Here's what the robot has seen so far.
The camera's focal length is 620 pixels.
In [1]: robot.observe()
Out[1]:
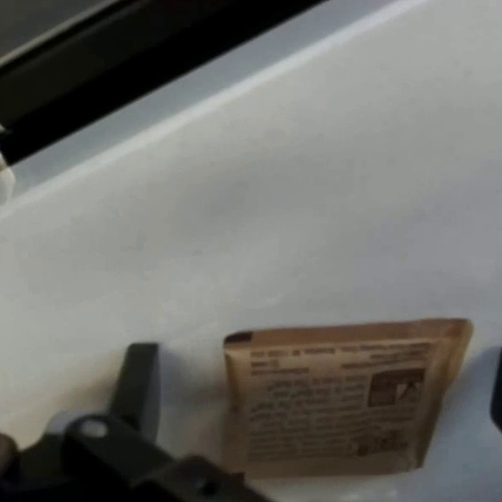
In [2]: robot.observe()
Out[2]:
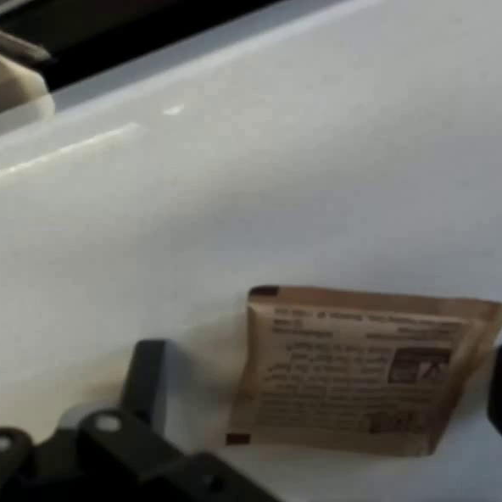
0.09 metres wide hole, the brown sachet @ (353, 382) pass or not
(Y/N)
Y
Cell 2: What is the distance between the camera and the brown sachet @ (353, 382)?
Around 0.153 metres
